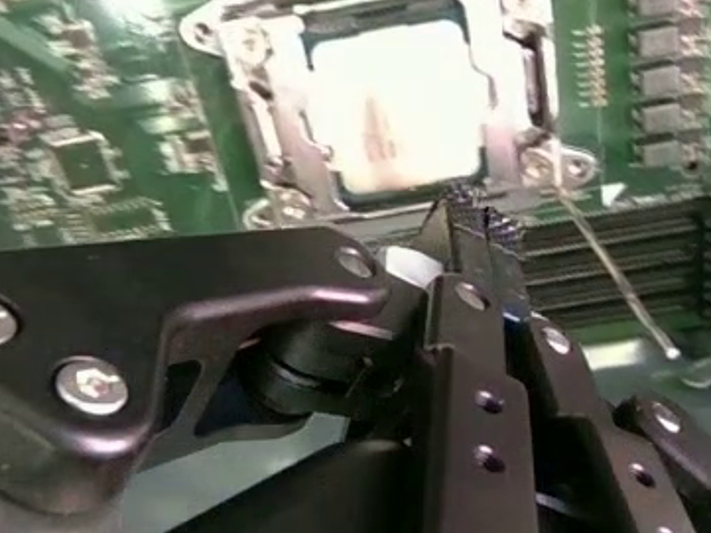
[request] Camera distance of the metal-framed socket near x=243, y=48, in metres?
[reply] The camera is 0.204 m from the metal-framed socket near x=243, y=48.
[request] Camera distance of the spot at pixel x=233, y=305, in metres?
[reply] The camera is 0.093 m from the spot at pixel x=233, y=305.
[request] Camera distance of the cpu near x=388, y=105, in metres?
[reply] The camera is 0.207 m from the cpu near x=388, y=105.
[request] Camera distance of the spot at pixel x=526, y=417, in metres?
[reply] The camera is 0.092 m from the spot at pixel x=526, y=417.
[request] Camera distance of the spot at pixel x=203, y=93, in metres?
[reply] The camera is 0.216 m from the spot at pixel x=203, y=93.
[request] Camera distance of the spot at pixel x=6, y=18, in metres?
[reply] The camera is 0.210 m from the spot at pixel x=6, y=18.
